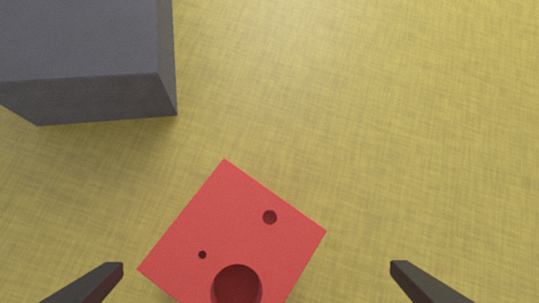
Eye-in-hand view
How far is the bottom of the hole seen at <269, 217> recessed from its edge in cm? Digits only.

0.6

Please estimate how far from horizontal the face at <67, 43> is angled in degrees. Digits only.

0

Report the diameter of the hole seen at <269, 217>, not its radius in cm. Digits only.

0.8

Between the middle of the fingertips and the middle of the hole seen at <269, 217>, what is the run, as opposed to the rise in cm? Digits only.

2.3

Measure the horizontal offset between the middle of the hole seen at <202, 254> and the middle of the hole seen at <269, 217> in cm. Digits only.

3.6

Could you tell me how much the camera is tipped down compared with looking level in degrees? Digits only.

72

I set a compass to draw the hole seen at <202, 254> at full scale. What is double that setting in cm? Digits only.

0.4

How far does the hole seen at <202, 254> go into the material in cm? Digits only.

0.4

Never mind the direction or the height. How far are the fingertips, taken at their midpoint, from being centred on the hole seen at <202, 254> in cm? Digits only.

2.6

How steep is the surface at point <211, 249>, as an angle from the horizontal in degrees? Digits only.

0

